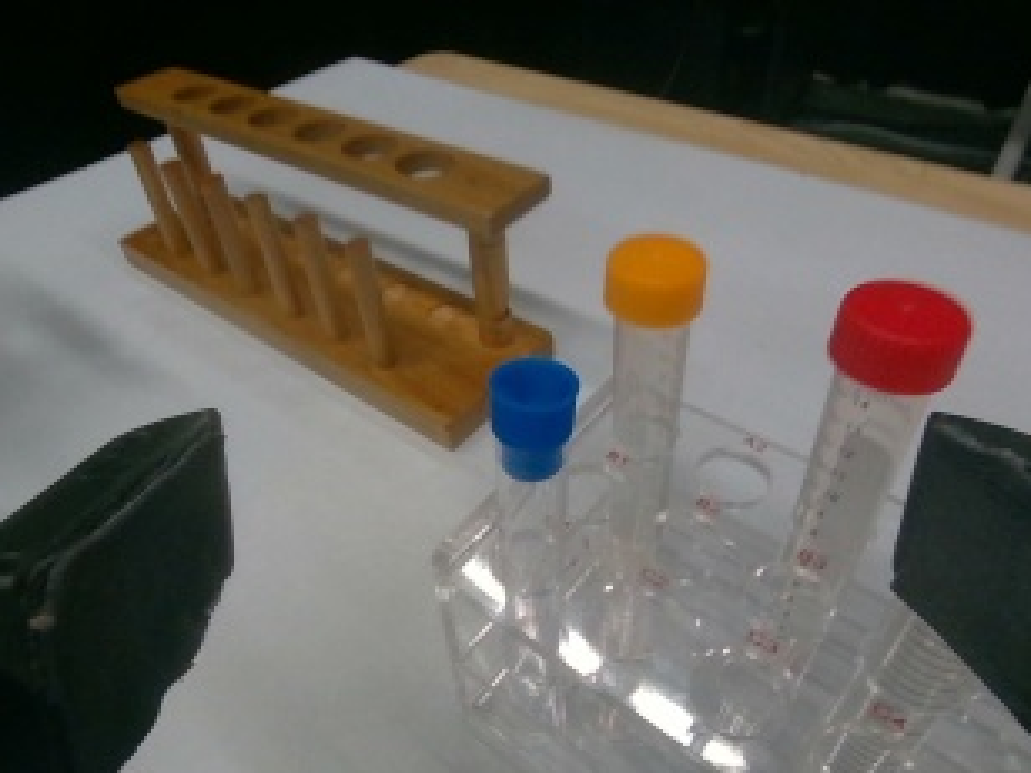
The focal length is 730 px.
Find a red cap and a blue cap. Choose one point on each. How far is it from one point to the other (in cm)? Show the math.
Red cap: pixel (898, 336), depth: about 11.9 cm
Blue cap: pixel (530, 383), depth: about 13.2 cm
Offset in the image plane: about 6.0 cm
Depth offset = 13.2 - 11.9 = 1.3 cm
Straight-line distance = sqrt(offset in the image plane^2 + depth offset^2) = sqrt(6.0^2 + 1.3^2) = 6.1 cm
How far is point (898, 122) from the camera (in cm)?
181.4
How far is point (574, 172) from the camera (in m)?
0.443
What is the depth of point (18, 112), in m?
0.861
